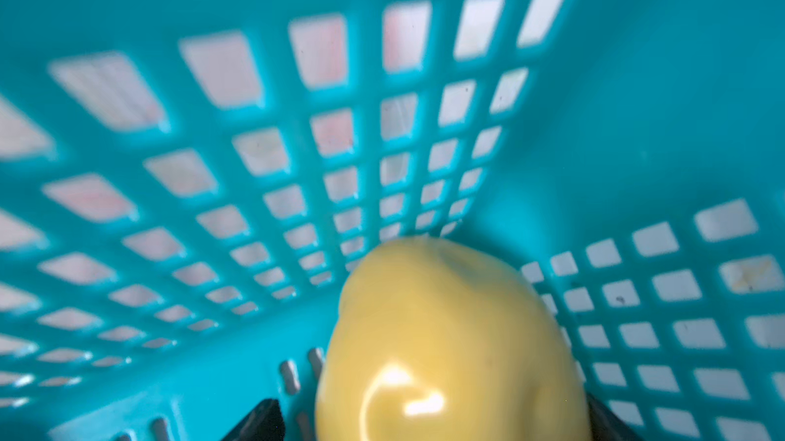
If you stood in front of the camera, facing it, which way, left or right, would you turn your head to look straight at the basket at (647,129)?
left
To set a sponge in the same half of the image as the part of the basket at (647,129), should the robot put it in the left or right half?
right
